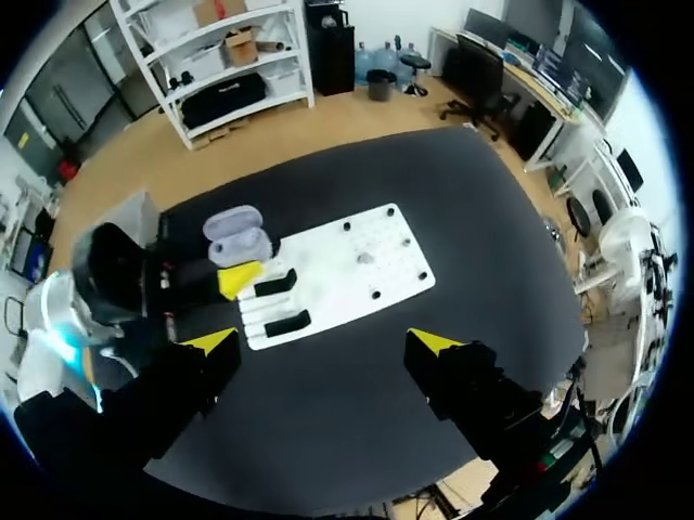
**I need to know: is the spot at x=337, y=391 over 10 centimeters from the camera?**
yes

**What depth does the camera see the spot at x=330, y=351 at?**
around 30.5 centimeters

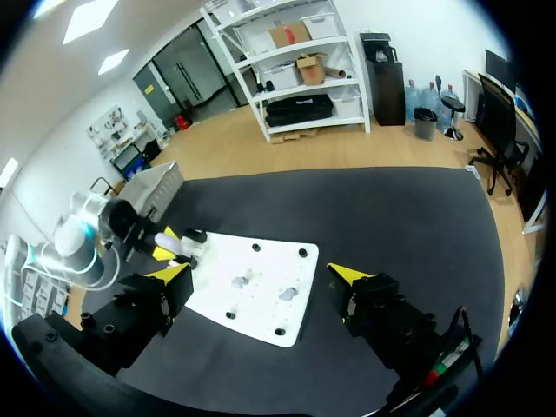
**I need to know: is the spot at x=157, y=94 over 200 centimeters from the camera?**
yes

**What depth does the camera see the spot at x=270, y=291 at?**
around 24.9 centimeters

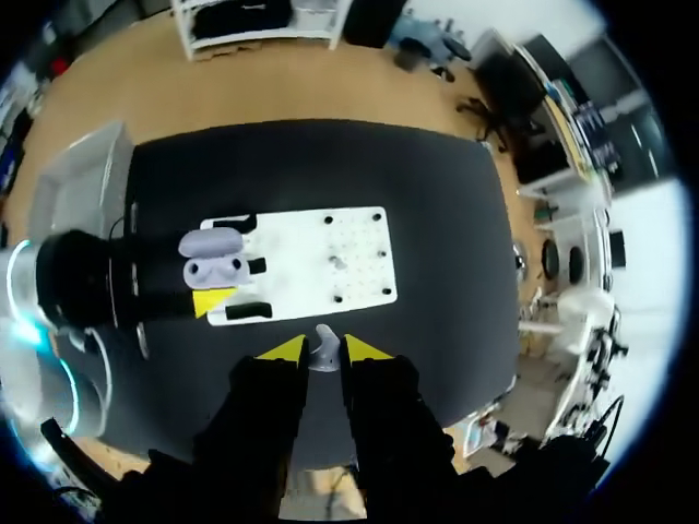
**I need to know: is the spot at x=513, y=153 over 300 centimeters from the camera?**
no

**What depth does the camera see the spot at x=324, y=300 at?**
around 34.0 centimeters

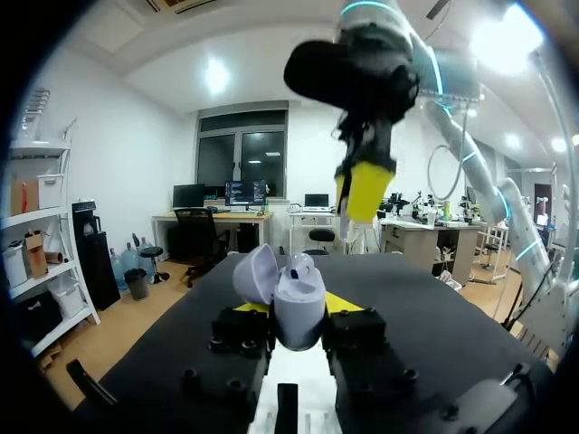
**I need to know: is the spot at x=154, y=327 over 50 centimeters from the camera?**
no

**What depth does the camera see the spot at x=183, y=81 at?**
around 158.9 centimeters

